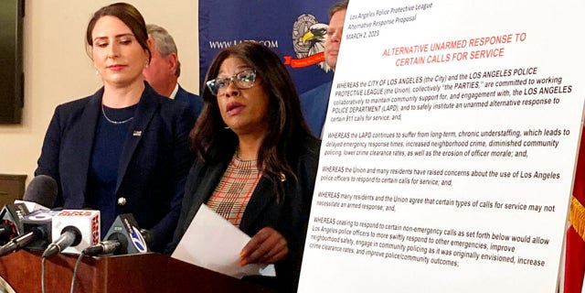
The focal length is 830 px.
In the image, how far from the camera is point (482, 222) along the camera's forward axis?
1513 millimetres

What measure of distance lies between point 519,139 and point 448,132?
162 mm

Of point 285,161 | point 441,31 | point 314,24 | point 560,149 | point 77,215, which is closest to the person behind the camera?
point 560,149

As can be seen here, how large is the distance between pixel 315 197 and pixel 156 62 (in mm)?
2529

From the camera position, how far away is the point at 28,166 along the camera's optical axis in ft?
17.6

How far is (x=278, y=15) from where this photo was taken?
3803mm

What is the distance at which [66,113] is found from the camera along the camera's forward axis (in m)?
3.28

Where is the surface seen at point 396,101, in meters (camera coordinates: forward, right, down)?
(1.72, 0.22, -0.09)

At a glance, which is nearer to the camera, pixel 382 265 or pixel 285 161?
pixel 382 265

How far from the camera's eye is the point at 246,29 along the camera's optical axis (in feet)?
12.9

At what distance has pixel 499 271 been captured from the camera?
147cm

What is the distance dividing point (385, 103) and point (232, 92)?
1.12 metres

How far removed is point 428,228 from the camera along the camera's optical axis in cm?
160

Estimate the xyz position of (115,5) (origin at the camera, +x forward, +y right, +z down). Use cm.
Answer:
(320, -68, -54)

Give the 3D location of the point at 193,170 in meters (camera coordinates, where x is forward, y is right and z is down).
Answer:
(2.89, -0.35, 0.08)

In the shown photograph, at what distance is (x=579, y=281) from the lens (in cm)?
175

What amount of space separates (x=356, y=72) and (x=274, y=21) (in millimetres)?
2036

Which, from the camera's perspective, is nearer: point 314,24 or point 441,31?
point 441,31

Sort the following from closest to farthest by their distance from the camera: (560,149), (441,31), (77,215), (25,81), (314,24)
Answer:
(560,149)
(441,31)
(77,215)
(314,24)
(25,81)

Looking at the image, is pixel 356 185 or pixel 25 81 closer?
pixel 356 185

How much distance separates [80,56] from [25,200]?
9.49 feet

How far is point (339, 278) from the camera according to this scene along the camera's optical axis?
5.70ft

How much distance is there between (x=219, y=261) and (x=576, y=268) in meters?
0.98
